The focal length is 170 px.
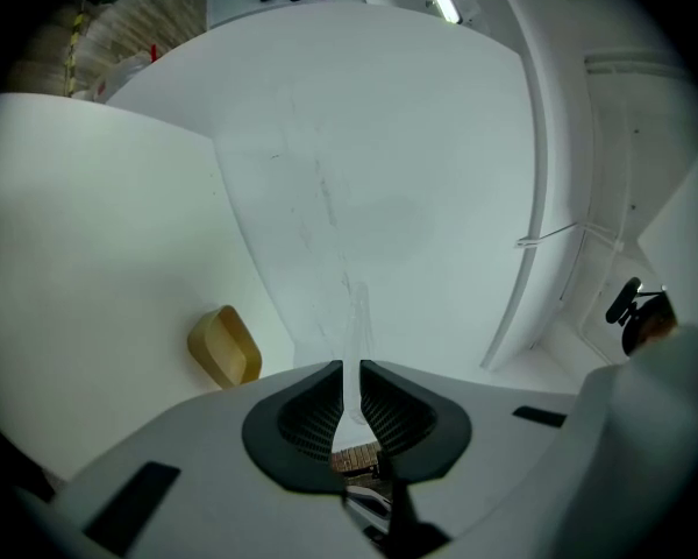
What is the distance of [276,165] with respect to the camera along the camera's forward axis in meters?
0.420

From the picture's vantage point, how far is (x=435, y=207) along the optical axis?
56.5 cm

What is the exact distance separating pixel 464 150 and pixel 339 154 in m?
0.458

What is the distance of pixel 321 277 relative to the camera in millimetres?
607

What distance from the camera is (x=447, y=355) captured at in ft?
3.456

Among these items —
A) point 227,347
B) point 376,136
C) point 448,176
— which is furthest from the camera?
point 448,176

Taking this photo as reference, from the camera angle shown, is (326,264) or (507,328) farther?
(507,328)

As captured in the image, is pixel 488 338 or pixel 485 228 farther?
pixel 488 338

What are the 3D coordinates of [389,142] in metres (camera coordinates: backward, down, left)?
(-0.441, -0.411, -0.119)

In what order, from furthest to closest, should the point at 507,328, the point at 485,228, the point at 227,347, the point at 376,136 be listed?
the point at 507,328, the point at 485,228, the point at 376,136, the point at 227,347

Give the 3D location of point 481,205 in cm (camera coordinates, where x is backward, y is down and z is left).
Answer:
(-59.1, -30.8, -54.5)

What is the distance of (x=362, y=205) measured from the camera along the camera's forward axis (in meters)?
0.521

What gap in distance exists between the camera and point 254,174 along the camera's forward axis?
1.367 feet

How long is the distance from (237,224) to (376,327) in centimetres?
67.1

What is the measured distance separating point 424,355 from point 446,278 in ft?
1.754

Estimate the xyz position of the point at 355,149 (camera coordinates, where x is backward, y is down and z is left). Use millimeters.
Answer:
(-439, -375, -17)

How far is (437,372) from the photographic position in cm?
114.0

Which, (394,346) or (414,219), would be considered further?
(394,346)

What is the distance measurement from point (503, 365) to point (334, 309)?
1.920 meters

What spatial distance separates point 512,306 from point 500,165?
3.099ft

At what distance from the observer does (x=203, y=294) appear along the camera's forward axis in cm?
27.9

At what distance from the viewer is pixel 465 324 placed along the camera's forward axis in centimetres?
93.2

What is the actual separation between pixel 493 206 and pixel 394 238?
506mm
